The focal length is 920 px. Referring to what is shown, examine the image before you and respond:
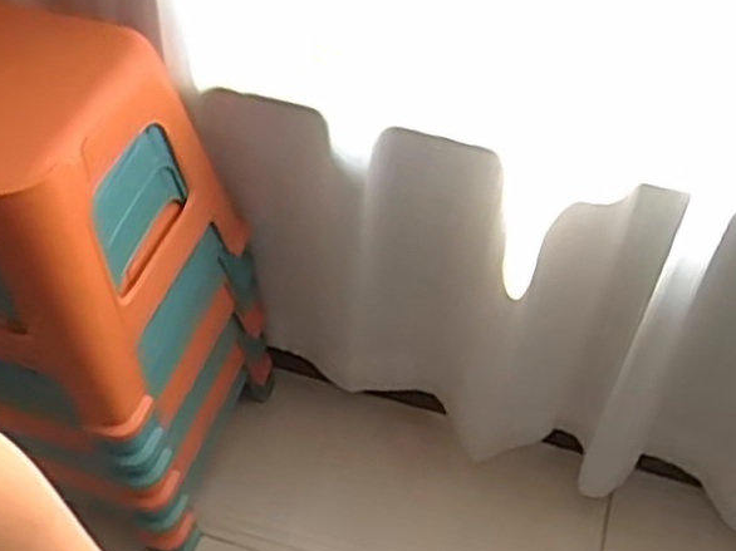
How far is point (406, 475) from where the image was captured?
4.149ft

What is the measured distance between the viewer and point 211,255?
106.2cm

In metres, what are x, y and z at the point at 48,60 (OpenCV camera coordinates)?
(-0.307, -0.207, 0.886)

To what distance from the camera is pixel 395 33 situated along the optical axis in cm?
79.0

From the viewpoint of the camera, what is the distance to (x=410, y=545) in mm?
1219

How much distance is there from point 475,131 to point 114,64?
0.34 meters

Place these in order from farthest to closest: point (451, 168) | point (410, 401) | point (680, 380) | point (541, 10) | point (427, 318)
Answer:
point (410, 401) → point (427, 318) → point (680, 380) → point (451, 168) → point (541, 10)

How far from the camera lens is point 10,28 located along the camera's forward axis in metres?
0.90

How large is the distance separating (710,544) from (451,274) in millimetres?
499

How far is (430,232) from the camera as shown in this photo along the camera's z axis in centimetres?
104.5

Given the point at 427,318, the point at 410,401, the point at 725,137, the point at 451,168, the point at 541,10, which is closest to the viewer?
the point at 541,10

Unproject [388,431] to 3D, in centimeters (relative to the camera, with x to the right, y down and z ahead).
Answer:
(2.9, 21.9, 129.7)

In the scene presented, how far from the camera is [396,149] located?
939 mm

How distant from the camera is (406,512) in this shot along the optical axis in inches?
48.82

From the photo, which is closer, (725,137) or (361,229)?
(725,137)

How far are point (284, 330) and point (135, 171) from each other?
1.319 ft

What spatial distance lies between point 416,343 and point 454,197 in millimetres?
293

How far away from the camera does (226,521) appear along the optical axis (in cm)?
121.6

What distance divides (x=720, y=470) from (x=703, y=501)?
0.427 feet

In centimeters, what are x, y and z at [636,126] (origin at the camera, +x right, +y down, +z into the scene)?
(22.9, -12.8, 78.7)

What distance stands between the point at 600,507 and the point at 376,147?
1.957 ft

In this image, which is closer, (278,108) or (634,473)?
(278,108)

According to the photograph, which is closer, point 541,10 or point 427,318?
point 541,10
